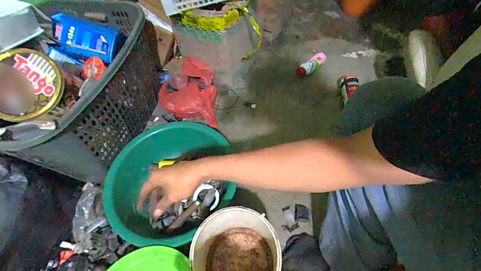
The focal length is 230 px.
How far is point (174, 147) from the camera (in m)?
0.624
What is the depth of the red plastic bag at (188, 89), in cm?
87.1
